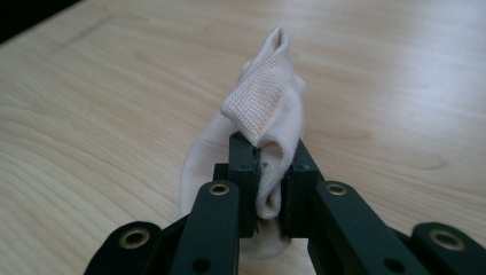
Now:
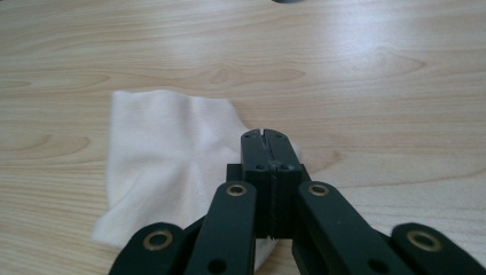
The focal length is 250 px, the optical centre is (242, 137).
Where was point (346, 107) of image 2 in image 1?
out of view
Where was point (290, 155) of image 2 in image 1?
on the gripper
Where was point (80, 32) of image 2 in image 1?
[346, 17]
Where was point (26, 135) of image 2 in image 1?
[330, 119]
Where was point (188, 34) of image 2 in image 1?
out of view
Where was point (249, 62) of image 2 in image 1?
out of view
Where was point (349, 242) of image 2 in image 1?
on the gripper
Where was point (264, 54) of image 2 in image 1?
out of view
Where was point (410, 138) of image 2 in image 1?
out of view
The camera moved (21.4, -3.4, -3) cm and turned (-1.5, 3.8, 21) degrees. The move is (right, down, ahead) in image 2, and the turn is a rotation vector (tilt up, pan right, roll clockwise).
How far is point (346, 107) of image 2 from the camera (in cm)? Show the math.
In image 1: out of view, so can't triangulate
Depth ≈ 14.0 cm
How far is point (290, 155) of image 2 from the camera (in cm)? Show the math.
In image 1: it moves with the camera, so can't triangulate
Depth ≈ 8.6 cm
